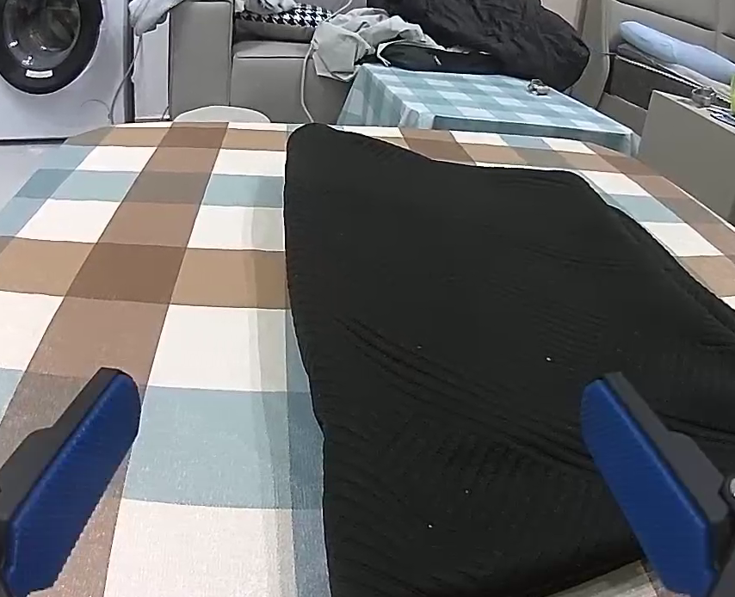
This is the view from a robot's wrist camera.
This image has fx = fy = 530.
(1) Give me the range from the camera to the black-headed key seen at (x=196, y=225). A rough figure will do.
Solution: not in this picture
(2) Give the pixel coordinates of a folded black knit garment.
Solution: (x=510, y=343)
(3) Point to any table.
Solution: (x=168, y=274)
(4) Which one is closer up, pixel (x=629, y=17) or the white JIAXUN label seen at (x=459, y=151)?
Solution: not in frame
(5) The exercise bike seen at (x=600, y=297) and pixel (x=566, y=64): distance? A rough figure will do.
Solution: exercise bike not visible
